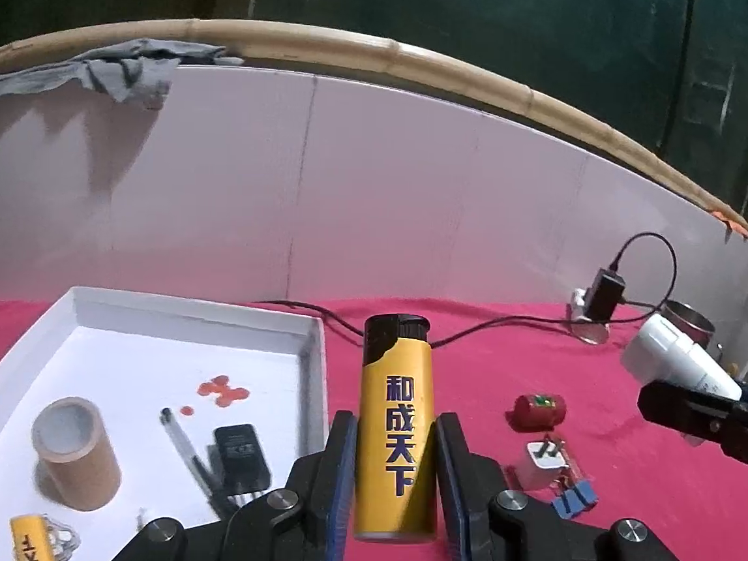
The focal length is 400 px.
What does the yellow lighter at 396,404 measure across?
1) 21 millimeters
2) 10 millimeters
1
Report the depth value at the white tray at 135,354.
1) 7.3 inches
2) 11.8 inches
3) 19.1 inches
2
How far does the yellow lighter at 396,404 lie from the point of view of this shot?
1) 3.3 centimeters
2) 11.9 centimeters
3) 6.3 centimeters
2
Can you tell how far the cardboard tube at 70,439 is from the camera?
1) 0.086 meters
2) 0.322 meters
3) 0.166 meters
3
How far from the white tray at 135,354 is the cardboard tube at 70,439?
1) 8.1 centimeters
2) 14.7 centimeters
2
